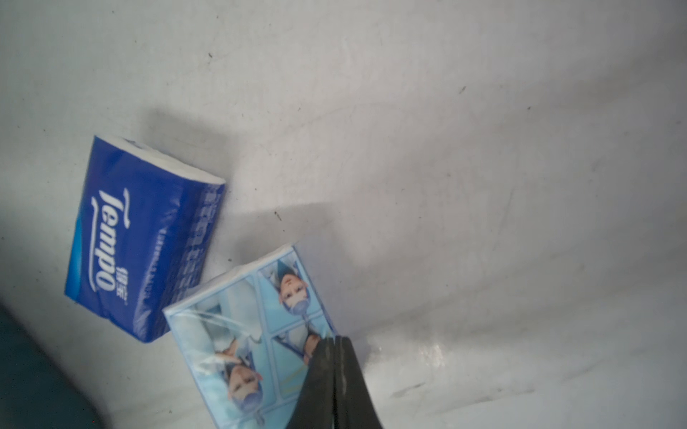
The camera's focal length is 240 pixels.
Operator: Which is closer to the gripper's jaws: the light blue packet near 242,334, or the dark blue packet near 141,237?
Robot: It's the light blue packet that's closer.
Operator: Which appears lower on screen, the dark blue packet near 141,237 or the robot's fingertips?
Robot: In the camera image, the robot's fingertips appear lower than the dark blue packet near 141,237.
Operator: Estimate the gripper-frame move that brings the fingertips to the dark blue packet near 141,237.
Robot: Shift 0.080 m to the left, 0.036 m up and 0.021 m forward.
